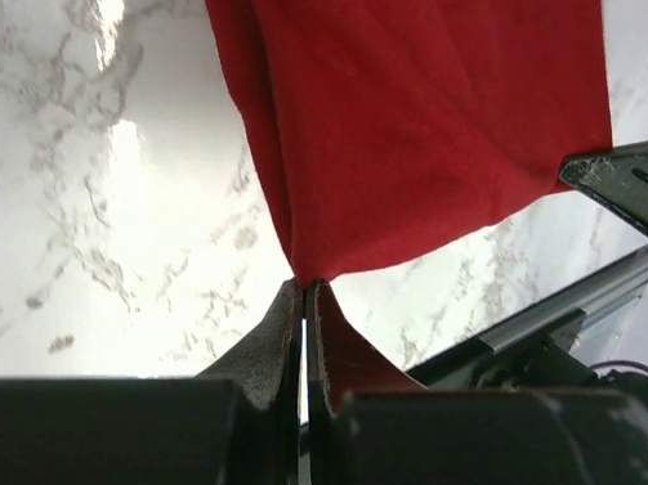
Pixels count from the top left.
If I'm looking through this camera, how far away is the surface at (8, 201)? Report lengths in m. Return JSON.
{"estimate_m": 0.172}
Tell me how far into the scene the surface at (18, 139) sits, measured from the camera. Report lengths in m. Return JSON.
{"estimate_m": 0.165}
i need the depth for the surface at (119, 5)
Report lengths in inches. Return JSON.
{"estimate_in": 6.4}
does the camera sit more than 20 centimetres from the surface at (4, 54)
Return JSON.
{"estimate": false}
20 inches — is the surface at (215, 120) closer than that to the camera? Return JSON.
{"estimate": true}
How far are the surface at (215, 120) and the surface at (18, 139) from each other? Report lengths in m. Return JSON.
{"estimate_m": 0.073}
